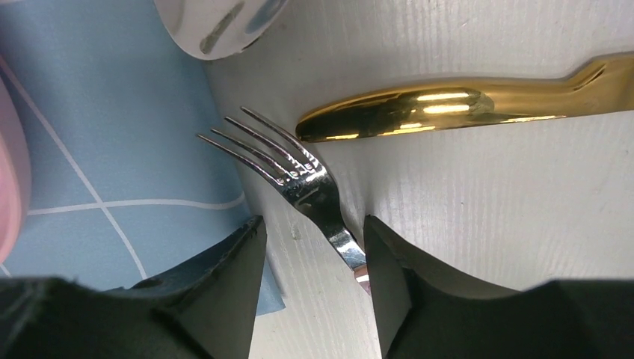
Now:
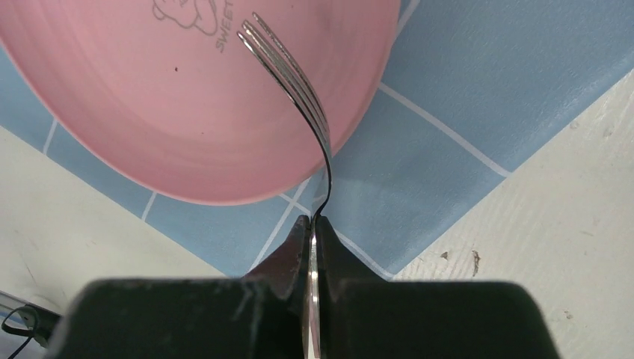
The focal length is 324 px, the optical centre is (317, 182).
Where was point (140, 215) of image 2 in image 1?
out of view
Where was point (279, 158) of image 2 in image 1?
out of view
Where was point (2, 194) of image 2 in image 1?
out of view
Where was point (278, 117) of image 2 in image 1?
out of view
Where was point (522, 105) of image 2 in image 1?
out of view
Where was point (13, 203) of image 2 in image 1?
out of view
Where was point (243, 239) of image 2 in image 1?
out of view
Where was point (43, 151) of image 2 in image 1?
out of view
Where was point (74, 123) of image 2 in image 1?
out of view
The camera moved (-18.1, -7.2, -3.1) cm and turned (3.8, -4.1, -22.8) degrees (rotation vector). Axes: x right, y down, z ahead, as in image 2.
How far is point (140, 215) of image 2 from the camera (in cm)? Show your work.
Same point in image 1: out of view, so can't triangulate
Estimated depth ≈ 23.6 cm
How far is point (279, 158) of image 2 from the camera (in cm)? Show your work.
Same point in image 1: out of view, so can't triangulate
Estimated depth ≈ 15.9 cm
